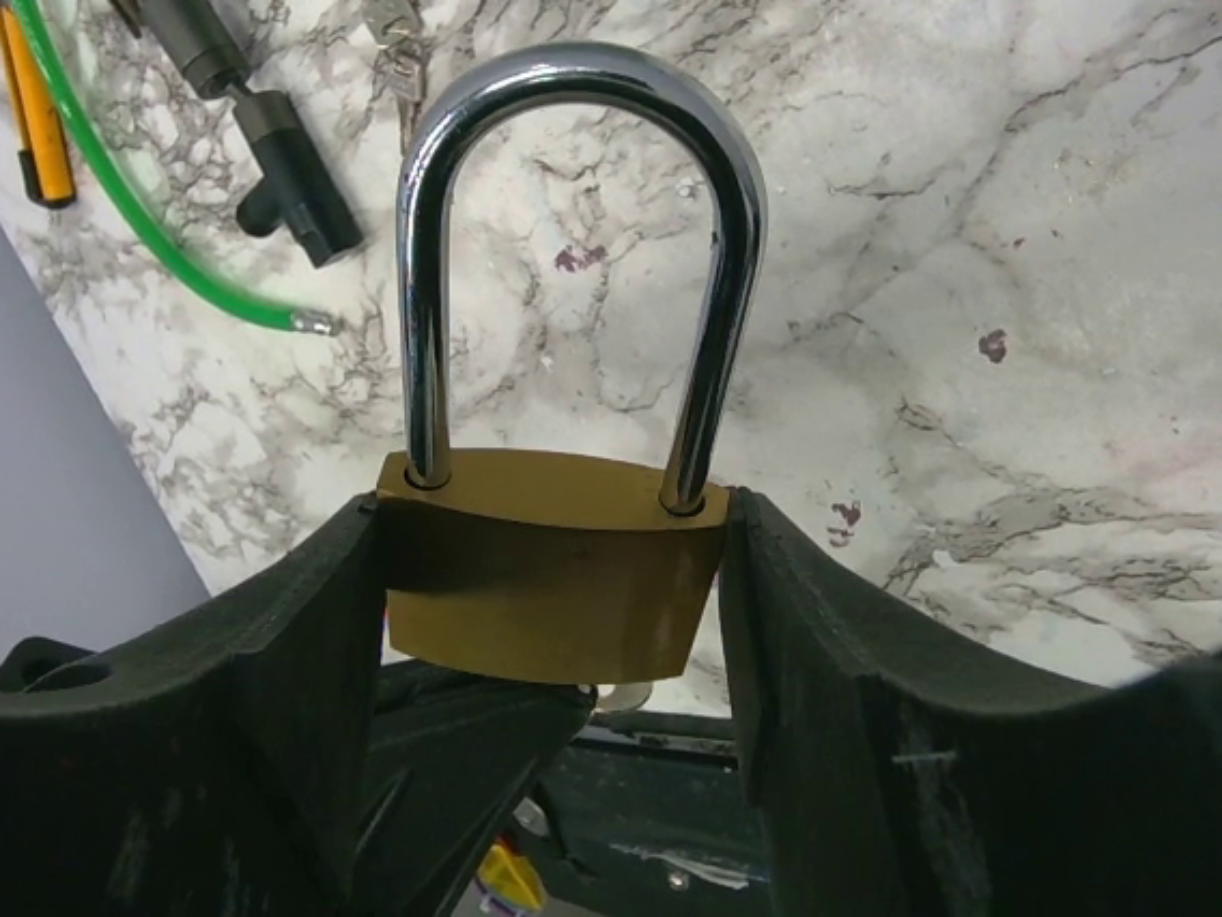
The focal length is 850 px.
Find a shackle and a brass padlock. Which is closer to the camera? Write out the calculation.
Shackle: pixel (562, 72), depth ≈ 10.0 cm
Brass padlock: pixel (543, 567), depth ≈ 13.6 cm
Compare the depths: 10.0 < 13.6
Answer: shackle
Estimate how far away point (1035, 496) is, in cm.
24.6
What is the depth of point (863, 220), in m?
0.243
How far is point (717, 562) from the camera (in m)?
0.145
